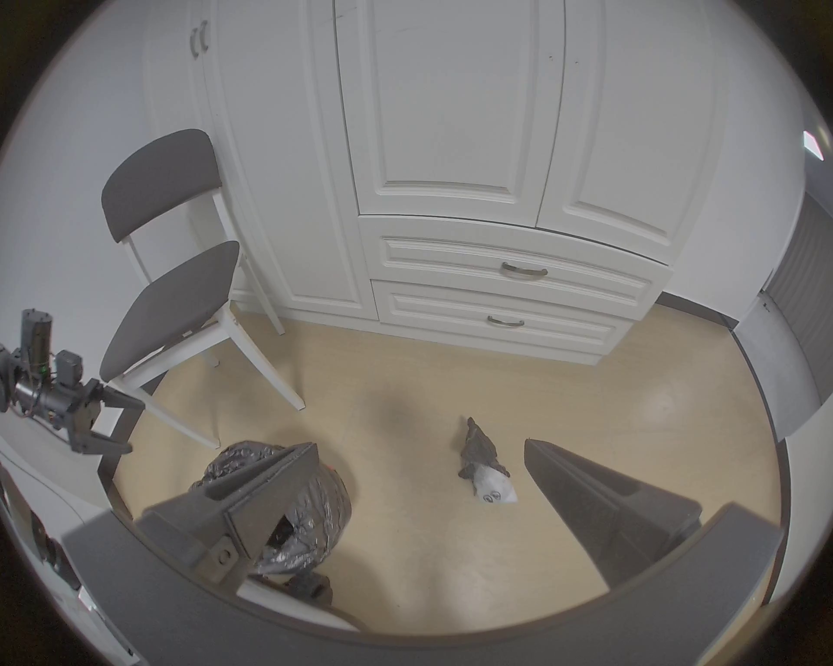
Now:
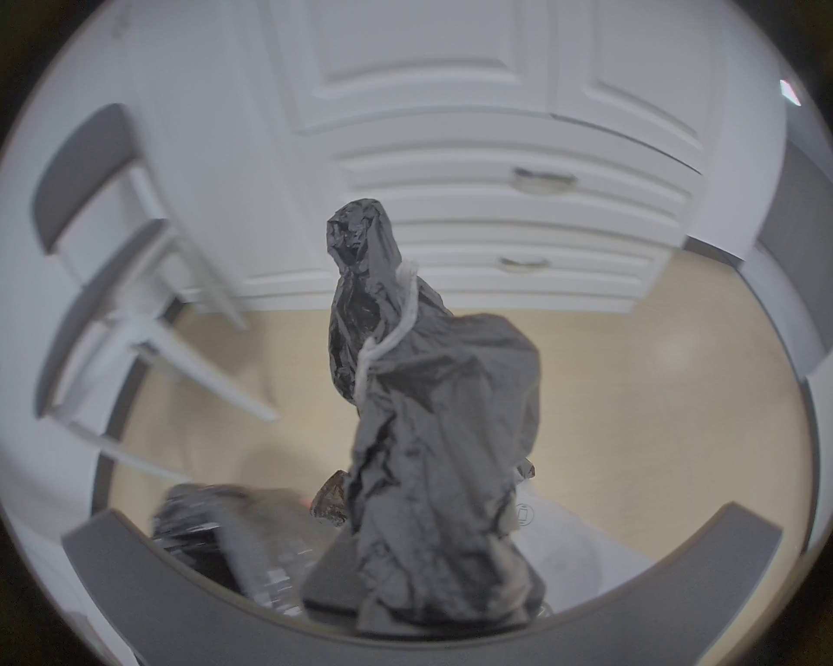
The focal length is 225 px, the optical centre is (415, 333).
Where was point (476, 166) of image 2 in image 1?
[475, 258]
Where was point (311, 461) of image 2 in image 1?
[327, 444]
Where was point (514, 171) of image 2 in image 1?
[502, 264]
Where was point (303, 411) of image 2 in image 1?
[326, 405]
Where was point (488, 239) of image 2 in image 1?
[479, 304]
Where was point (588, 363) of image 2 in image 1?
[548, 404]
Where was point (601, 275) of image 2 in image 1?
[569, 337]
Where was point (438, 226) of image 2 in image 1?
[445, 290]
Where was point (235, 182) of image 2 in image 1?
[300, 228]
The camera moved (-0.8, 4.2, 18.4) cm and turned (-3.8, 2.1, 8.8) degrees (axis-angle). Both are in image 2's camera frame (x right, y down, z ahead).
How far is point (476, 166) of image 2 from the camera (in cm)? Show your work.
In image 1: (475, 258)
Lens distortion: too large to triangulate
Depth ≈ 30.4 cm
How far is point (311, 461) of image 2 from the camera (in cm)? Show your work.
In image 1: (327, 444)
Lens distortion: too large to triangulate
Depth ≈ 40.0 cm
